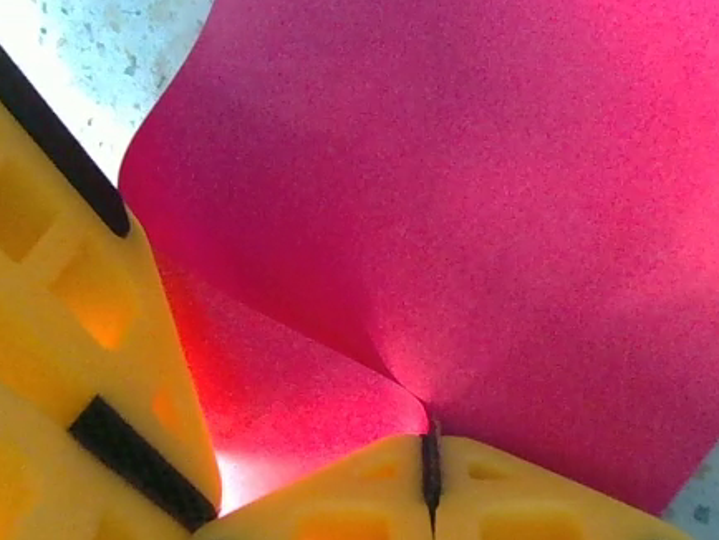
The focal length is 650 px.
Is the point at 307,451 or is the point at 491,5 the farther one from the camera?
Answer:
The point at 307,451.
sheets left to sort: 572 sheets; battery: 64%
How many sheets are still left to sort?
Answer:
572 sheets
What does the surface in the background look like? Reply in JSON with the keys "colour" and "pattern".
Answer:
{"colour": "whitish", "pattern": "speckled"}
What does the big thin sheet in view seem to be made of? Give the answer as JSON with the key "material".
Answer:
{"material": "paper"}
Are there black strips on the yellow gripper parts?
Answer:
Yes, the yellow parts have black strips on them.
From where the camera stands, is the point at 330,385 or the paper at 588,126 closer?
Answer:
The paper at 588,126.
